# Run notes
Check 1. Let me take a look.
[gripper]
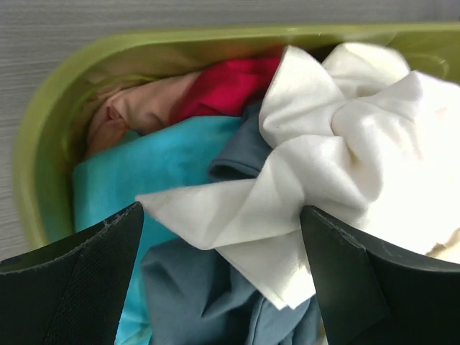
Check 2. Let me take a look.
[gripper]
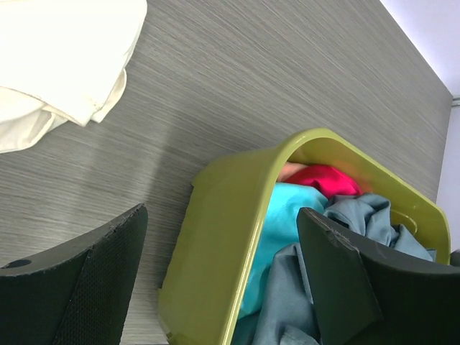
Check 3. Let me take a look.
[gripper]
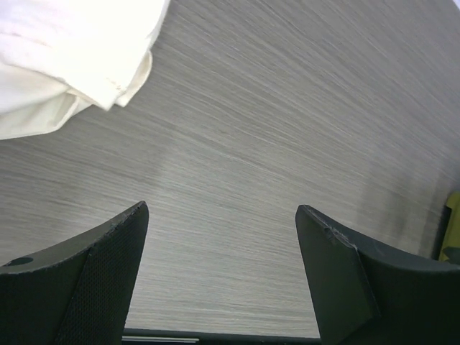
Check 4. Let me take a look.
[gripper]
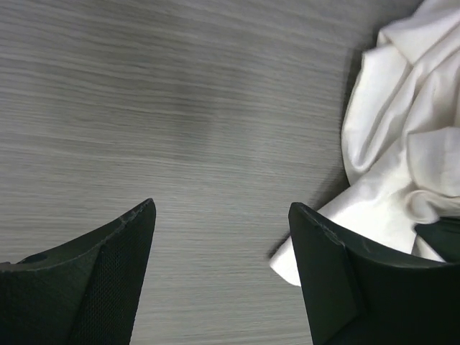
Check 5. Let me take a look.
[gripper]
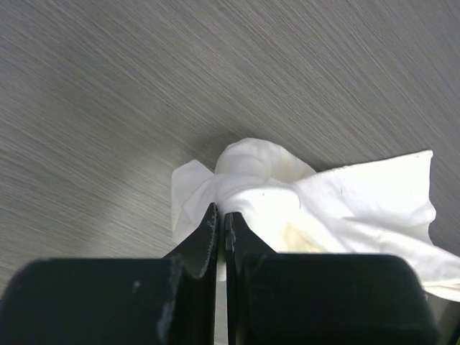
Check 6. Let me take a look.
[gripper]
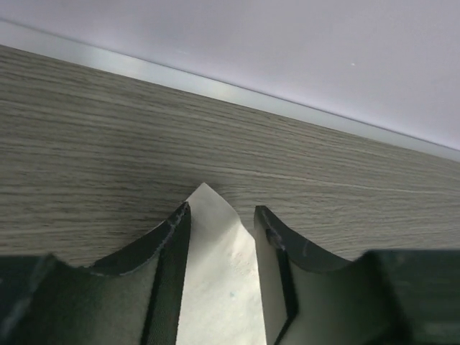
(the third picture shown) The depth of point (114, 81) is 24cm.
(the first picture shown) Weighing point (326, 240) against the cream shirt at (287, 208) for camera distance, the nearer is point (326, 240).
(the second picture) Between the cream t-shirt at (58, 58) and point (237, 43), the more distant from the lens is point (237, 43).
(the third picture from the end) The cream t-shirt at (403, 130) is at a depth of 25cm.
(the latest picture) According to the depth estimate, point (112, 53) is 14cm from the camera.
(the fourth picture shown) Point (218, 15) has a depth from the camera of 18cm.
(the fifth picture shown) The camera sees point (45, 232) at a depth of 28cm.
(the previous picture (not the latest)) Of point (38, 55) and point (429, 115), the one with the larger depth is point (429, 115).
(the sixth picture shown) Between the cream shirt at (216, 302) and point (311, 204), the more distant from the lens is point (311, 204).
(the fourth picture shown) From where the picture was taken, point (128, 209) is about 22cm away.
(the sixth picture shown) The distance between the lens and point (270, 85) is 19cm.
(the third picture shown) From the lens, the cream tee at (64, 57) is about 21cm away.
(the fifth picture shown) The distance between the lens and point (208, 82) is 32cm.
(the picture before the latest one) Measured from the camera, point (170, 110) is 31cm away.
